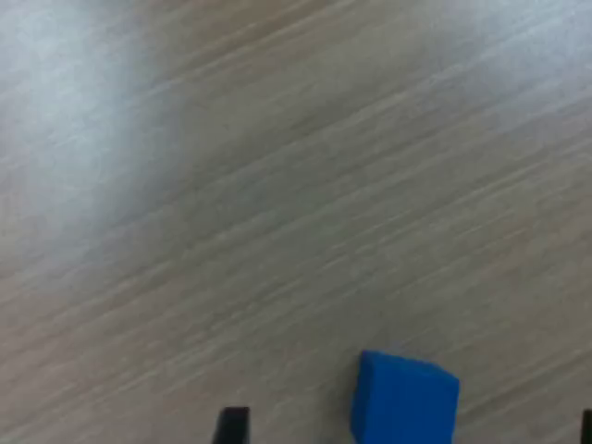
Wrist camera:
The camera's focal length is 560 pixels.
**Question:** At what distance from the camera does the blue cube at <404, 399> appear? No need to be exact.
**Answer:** Its depth is about 16 cm.

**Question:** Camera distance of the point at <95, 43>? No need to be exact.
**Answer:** Its depth is about 19 cm.

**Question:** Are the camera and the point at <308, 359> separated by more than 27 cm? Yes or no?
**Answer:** no

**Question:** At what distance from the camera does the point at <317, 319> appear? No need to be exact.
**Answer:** About 19 cm.

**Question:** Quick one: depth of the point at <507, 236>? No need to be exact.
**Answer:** Maybe 19 cm.

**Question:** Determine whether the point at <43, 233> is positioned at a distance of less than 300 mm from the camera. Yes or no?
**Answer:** yes

